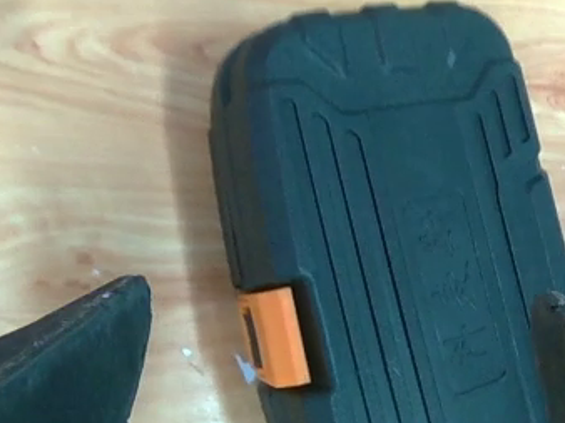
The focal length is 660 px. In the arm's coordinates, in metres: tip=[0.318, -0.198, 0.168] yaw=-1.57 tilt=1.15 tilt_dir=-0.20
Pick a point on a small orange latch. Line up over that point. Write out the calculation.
Small orange latch: at (269, 313)
Going straight down, the gripper lands at: (198, 334)
Error right in the picture ≈ 0.014 m
Error up in the picture ≈ 0.005 m
Picture right, in the arm's axes = (cos(yaw), sin(yaw)) = (cos(-1.57), sin(-1.57)) = (0.001, -1.000)
Picture up, in the arm's axes = (-sin(yaw), cos(yaw)) = (1.000, 0.001)
Move = error right * picture right + error up * picture up = 0.014 * (0.001, -1.000) + 0.005 * (1.000, 0.001) = (0.005, -0.014) m
Target = tip + move = (0.318, -0.198) + (0.005, -0.014) = (0.323, -0.212) m
Distance to move = sqrt(0.005^2 + (-0.014)^2) = 0.015 m
Already lined up (within 0.02 m)? 0.015 < 0.02, so yes
